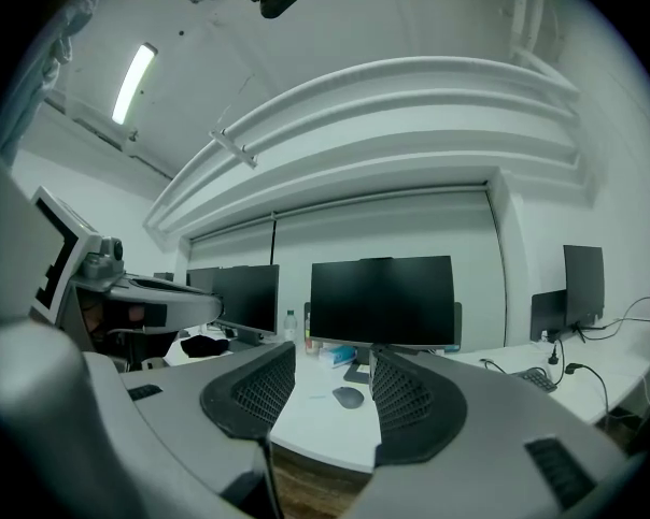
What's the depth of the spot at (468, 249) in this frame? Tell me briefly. Roughly 0.818 meters.
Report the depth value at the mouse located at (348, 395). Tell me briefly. The depth is 0.354 meters.
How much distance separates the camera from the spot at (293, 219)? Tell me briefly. 1.382 meters or so.
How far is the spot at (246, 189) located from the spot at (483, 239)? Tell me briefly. Close to 1.921 meters.
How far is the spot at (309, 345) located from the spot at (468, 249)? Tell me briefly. Roughly 1.090 meters.
